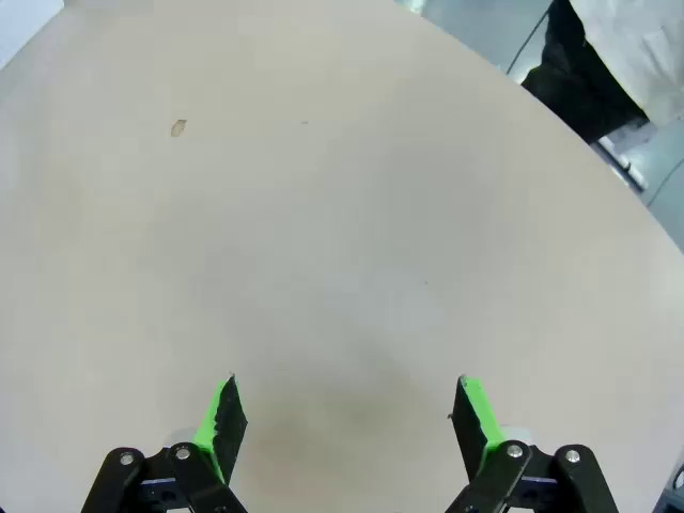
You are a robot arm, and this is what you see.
The surface at x=333, y=397 has a depth from the camera of 0.246 meters.
The surface at x=146, y=165 is at a depth of 0.257 meters.
The Euclidean distance from the surface at x=539, y=136 to the surface at x=81, y=296 measures 0.399 meters.
The distance of the surface at x=627, y=426 from the surface at x=146, y=165 is about 0.470 meters.
Of the surface at x=81, y=296 and the surface at x=627, y=426, the one in front from the camera's view is the surface at x=81, y=296.
Measured in 3D, the distance from the surface at x=444, y=204 to the surface at x=333, y=397 is 0.160 meters.
The surface at x=539, y=136 sits 0.309 meters from the camera.
